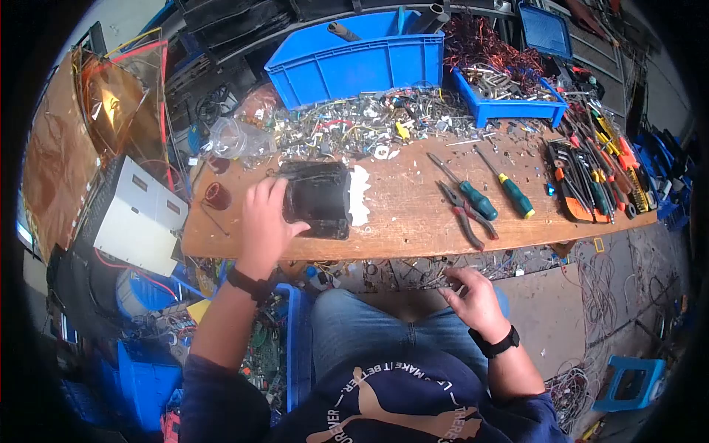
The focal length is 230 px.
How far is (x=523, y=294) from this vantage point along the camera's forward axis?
859 millimetres

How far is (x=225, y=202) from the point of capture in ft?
1.651

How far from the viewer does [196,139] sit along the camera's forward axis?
1.305 metres

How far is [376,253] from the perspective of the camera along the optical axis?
407mm

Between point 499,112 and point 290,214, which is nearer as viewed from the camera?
point 290,214

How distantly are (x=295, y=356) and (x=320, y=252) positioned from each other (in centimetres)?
46.6

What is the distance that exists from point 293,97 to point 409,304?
868mm

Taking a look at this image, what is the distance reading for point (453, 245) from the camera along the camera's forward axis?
38.6 centimetres

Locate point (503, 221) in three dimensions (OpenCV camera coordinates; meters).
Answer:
(0.272, 0.002, 0.381)

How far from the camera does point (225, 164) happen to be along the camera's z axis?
583 mm

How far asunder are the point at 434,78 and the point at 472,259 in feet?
2.779

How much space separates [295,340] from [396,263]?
0.617 meters

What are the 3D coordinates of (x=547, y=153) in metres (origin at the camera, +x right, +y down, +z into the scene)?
(0.457, -0.165, 0.407)

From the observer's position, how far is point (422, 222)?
413 millimetres

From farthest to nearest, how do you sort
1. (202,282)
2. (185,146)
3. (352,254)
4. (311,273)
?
1. (185,146)
2. (311,273)
3. (202,282)
4. (352,254)

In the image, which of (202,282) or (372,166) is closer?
(372,166)

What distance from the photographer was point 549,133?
0.432 meters

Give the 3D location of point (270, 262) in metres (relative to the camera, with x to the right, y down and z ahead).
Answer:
(-0.138, 0.063, 0.311)

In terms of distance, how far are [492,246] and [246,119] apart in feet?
2.449

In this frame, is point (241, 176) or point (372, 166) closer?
point (372, 166)

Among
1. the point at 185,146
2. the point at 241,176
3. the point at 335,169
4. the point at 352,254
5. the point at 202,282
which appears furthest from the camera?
the point at 185,146

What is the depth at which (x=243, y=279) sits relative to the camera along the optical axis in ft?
0.924

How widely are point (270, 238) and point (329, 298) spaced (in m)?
0.369
